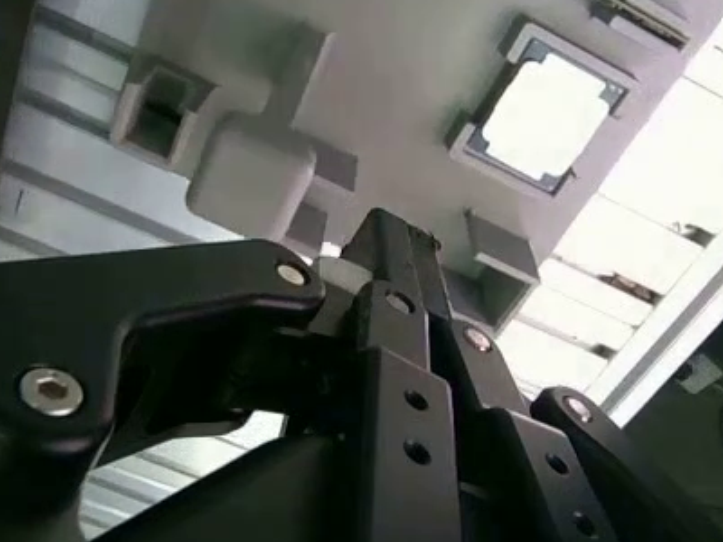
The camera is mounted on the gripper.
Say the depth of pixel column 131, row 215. 361 mm
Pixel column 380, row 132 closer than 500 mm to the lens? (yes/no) yes
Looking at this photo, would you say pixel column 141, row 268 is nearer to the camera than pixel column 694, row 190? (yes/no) yes
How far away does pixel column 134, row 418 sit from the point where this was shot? 97 mm
